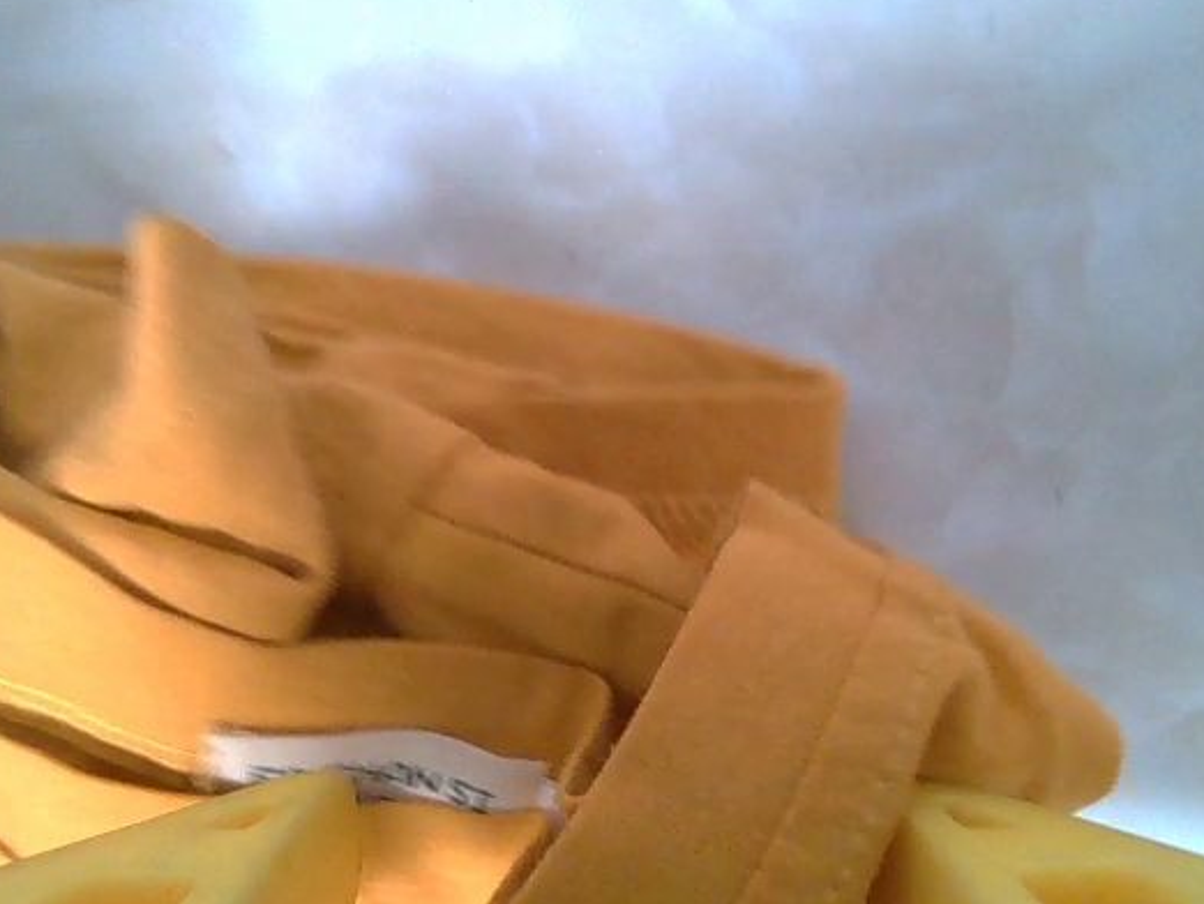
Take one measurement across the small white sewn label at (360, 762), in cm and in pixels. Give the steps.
True span ≈ 3.9 cm
Edge pixels: (207, 747), (554, 781)
Span in the image = √((554 - 207)² + (781 - 747)²) = 349 px
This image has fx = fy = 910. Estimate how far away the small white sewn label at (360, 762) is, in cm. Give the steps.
Depth = focal length × true span / span in the image = 910 × 3.9 / 349 = 10.2 cm
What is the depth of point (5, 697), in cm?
9.7
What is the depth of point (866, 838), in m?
0.078
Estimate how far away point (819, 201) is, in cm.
12.7
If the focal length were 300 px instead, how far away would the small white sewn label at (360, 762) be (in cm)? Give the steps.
Depth = focal length × true span / span in the image = 300 × 3.9 / 349 = 3.4 cm
